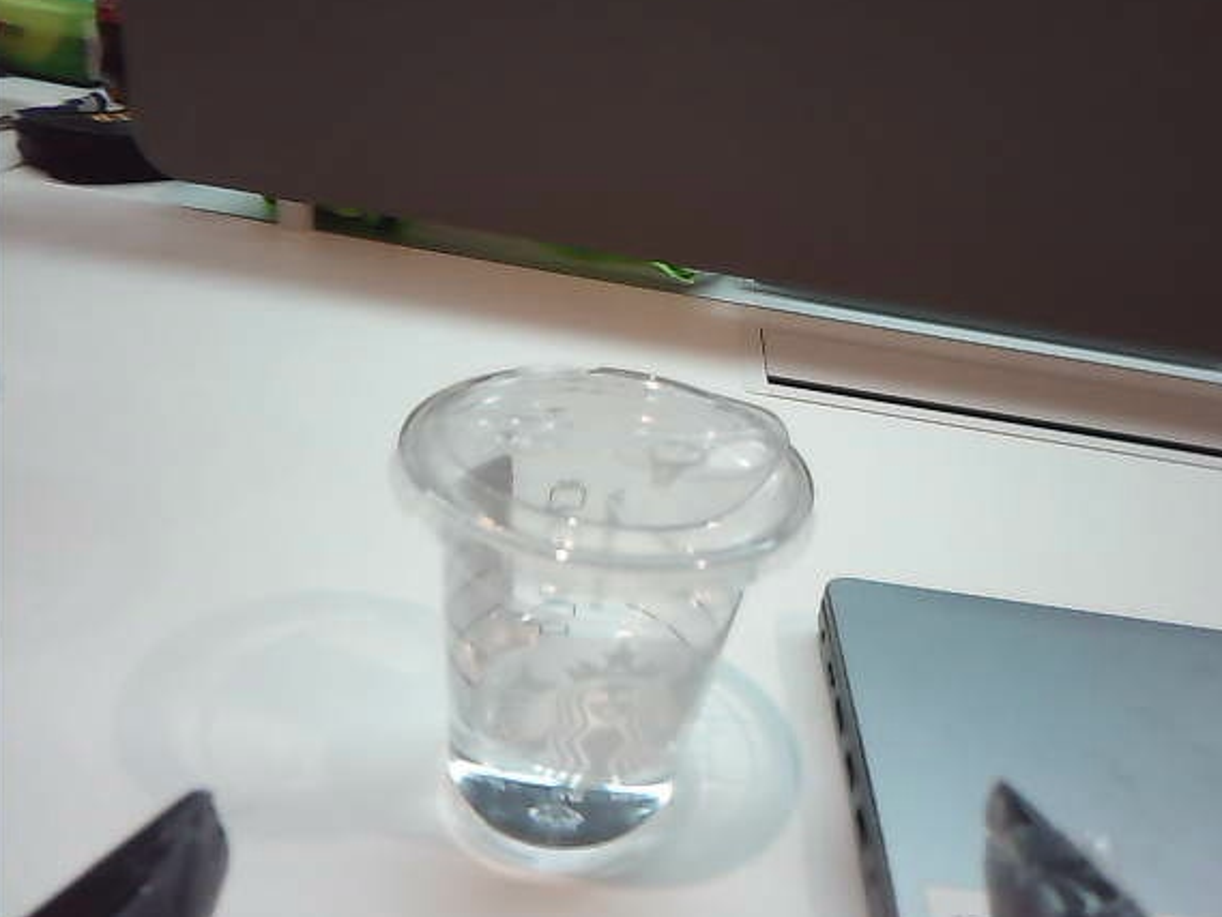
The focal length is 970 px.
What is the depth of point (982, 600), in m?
0.353
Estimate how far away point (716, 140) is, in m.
0.619
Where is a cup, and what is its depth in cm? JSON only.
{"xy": [598, 604], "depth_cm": 20.1}
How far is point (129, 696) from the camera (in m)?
0.272
